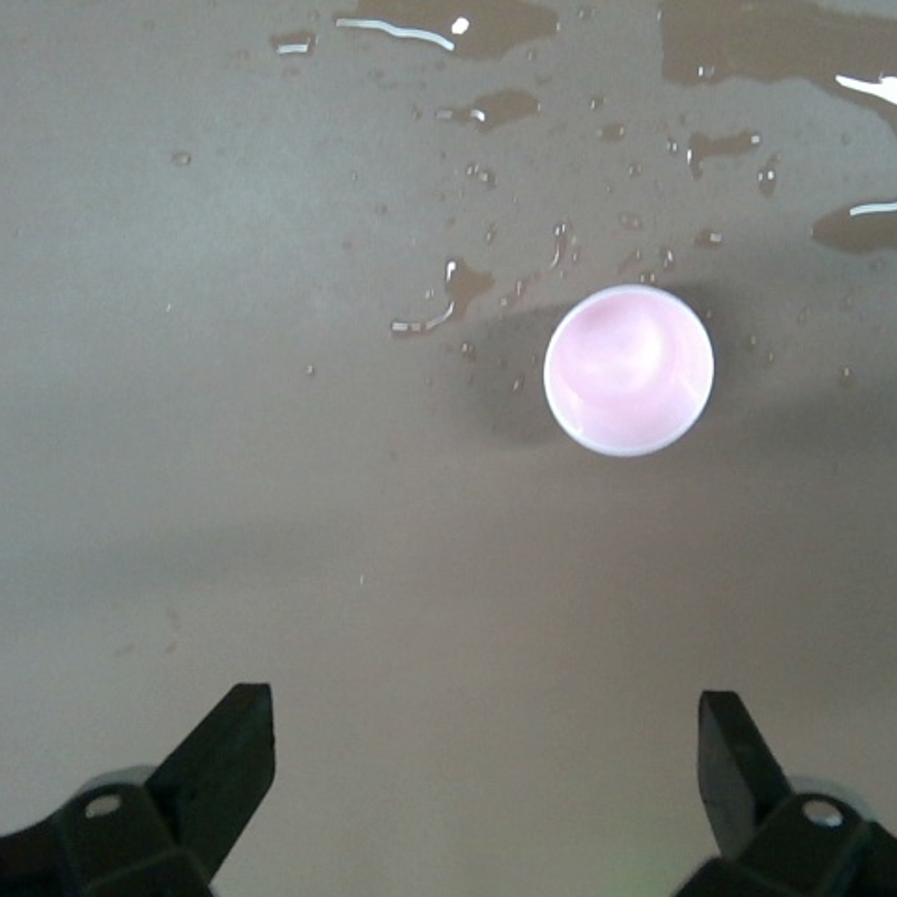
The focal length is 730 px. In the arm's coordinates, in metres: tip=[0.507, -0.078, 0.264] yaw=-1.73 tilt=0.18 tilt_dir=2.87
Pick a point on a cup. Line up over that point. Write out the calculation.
Cup: pixel (630, 367)
Spot straight below the gripper: (524, 441)
Offset right in the image: about 0.057 m
Offset up in the image: about 0.049 m
Image right, in the arm's axes = (cos(yaw), sin(yaw)) = (cos(-1.73), sin(-1.73)) = (-0.159, -0.987)
Image up, in the arm's axes = (-sin(yaw), cos(yaw)) = (0.987, -0.159)
Move = offset right * image right + offset up * image up = 0.057 * (-0.159, -0.987) + 0.049 * (0.987, -0.159) = (0.039, -0.064) m
Goal = tip + move = (0.507, -0.078) + (0.039, -0.064) = (0.546, -0.142) m
Distance to move = sqrt(0.039^2 + (-0.064)^2) = 0.075 m
Lined up before the move (within 0.02 m)? 0.075 >= 0.02, so no
